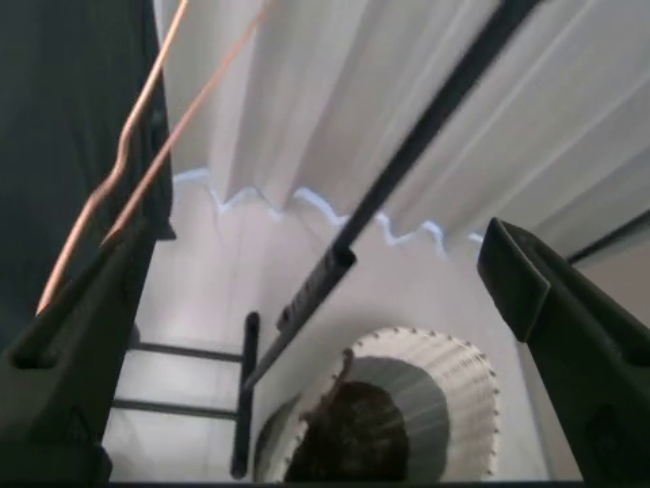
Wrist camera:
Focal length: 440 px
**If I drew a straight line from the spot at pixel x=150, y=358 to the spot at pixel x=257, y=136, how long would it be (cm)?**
roughly 63.3 cm

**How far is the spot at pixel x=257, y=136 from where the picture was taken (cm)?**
114.7 cm or so.

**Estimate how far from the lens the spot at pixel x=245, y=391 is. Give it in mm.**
I'd say 1079 mm.

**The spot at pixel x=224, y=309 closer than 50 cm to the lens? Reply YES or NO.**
NO

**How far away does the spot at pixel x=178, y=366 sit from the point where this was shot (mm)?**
Maybe 1081 mm.

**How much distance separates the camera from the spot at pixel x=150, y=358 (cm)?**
Around 106.7 cm.

